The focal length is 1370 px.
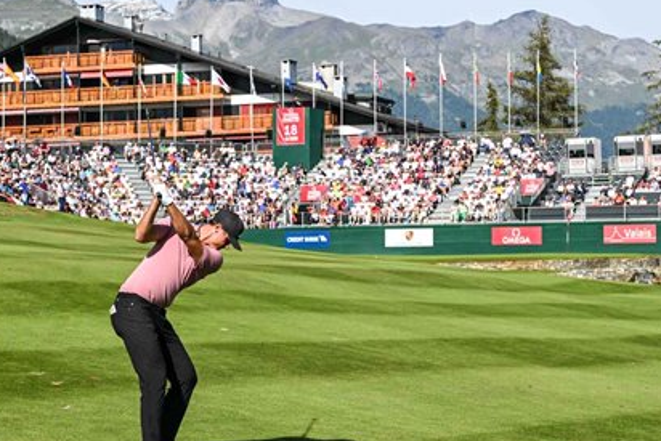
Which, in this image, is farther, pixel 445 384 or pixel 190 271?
pixel 445 384

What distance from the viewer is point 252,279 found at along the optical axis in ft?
102

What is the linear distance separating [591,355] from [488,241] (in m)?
50.2

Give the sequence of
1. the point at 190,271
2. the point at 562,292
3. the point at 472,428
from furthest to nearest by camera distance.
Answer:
1. the point at 562,292
2. the point at 472,428
3. the point at 190,271

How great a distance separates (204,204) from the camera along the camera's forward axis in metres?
79.1

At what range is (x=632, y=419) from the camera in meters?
18.2

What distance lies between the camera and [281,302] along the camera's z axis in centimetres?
2804

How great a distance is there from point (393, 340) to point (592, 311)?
1229 cm

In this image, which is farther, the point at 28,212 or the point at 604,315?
the point at 28,212

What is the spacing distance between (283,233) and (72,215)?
2012cm

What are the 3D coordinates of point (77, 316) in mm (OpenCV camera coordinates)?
(-4180, 1593, 22638)

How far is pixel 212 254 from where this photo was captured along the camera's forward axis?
1219 cm

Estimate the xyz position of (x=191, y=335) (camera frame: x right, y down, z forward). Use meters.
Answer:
(-2.20, 1.83, 21.75)

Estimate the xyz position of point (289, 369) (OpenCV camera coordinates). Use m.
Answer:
(-0.58, 2.12, 19.54)

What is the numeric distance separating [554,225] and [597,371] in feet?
171

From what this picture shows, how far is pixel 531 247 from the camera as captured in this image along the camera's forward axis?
74914 mm

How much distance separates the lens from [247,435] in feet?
47.8

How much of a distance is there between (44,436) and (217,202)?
218 feet

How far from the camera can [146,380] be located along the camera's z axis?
1196cm

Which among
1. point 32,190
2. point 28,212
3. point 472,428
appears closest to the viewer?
point 472,428

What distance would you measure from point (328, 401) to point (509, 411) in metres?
2.46

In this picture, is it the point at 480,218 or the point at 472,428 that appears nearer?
the point at 472,428

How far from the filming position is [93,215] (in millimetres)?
72465
